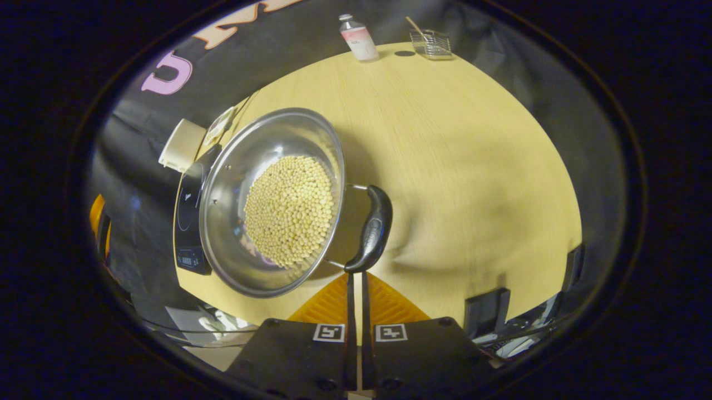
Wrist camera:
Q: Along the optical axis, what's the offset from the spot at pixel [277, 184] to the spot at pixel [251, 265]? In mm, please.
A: -43 mm
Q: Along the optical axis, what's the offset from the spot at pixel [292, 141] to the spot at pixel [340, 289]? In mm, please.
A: -138 mm
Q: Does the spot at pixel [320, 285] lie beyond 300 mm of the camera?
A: no
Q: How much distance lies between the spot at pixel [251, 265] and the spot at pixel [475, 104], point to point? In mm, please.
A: 453 mm
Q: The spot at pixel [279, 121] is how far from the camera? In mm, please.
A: 219 mm
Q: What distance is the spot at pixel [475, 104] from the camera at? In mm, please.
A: 193 mm
